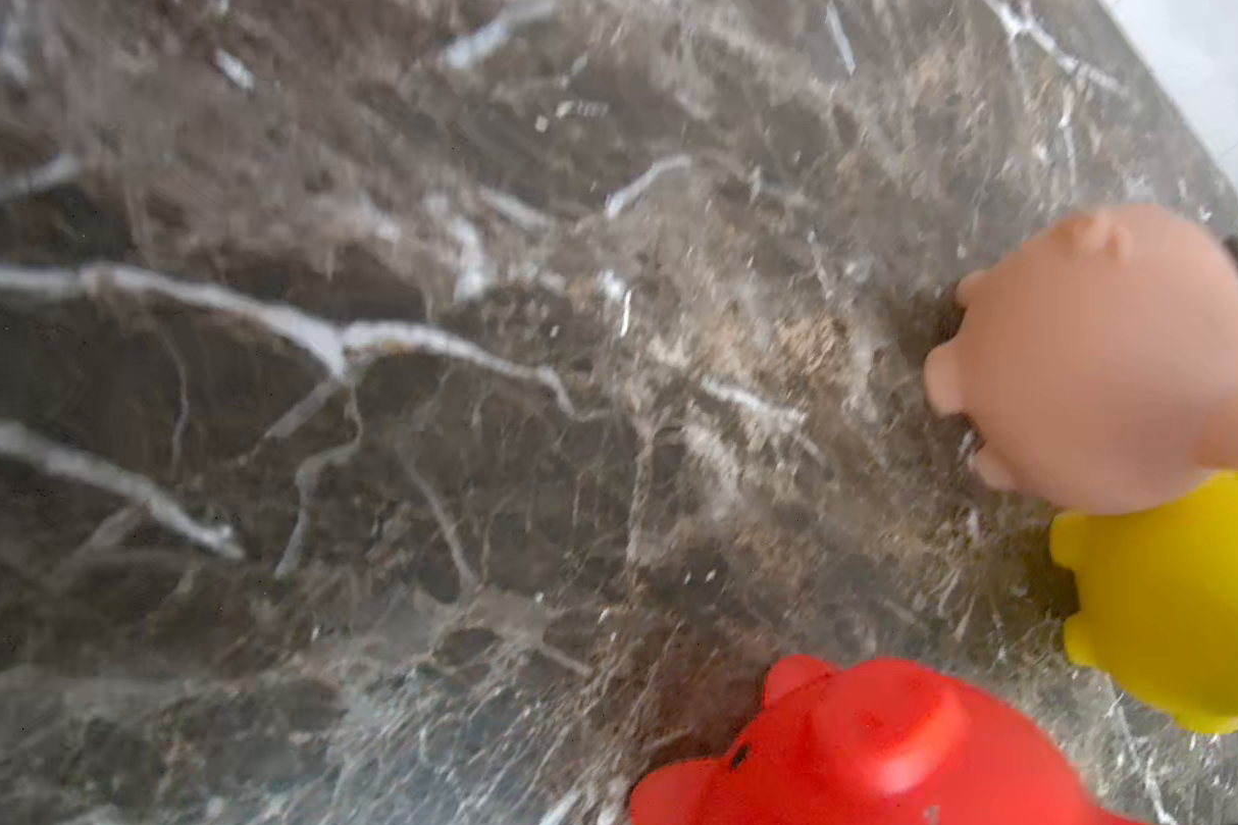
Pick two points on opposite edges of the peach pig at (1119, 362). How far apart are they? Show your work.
Actual span ~ 11.0 cm
Edges: (1077, 212), (1159, 505)
Apparent span = sqrt((1159 - 1077)**2 + (505 - 212)**2) = 304 px
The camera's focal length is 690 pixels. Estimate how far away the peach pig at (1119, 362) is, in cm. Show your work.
Distance from the camera = focal length * actual span / apparent span = 690 * 11.0 / 304 = 25.0 cm
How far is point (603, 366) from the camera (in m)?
0.20
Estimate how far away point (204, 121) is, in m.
0.14
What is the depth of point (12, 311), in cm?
12.5
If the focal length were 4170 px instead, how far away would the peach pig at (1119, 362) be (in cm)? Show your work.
Distance from the camera = focal length * actual span / apparent span = 4170 * 11.0 / 304 = 150.9 cm
